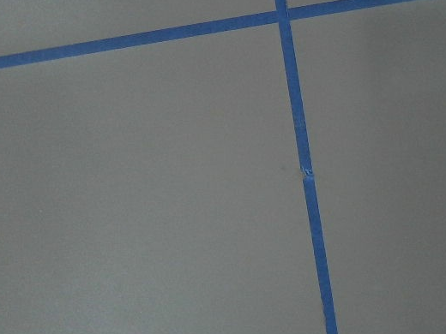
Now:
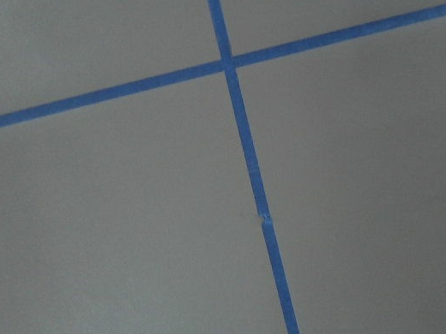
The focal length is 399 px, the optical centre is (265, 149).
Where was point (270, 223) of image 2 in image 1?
[312, 179]
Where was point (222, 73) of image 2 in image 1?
[276, 24]
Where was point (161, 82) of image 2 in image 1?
[215, 28]
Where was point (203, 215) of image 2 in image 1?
[244, 165]
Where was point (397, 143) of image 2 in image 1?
[445, 110]
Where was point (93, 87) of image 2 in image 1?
[146, 28]
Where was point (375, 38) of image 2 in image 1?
[433, 2]
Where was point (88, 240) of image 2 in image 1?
[128, 180]
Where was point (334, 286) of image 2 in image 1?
[368, 248]
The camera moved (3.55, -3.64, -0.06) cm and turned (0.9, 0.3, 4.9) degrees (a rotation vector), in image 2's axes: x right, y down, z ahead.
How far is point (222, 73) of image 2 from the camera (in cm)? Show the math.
Same point in image 1: (276, 24)
Lens distortion: small
Corrected for the turn = (276, 24) rotated by (-0.9, -0.3, -4.9) degrees = (263, 30)
Disparity in y = 30 - 73 = -43 px
Pixels from centre = 30 - 149 = -119 px
Depth = (focal length × move down - pixels from centre × move ahead) / disparity = (399 × (-3.64) - (-119) × (-0.06)) / (-43) = (-1452.36 - 7.14) / (-43) = -1459.5 / (-43) = 33.9 cm
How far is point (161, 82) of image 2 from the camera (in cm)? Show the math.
Same point in image 1: (215, 28)
Lens distortion: small
Corrected for the turn = (215, 28) rotated by (-0.9, -0.3, -4.9) degrees = (203, 39)
Disparity in y = 39 - 82 = -43 px
Pixels from centre = 39 - 149 = -110 px
Depth = (focal length × move down - pixels from centre × move ahead) / disparity = (399 × (-3.64) - (-110) × (-0.06)) / (-43) = (-1452.36 - 6.6) / (-43) = -1458.96 / (-43) = 33.9 cm
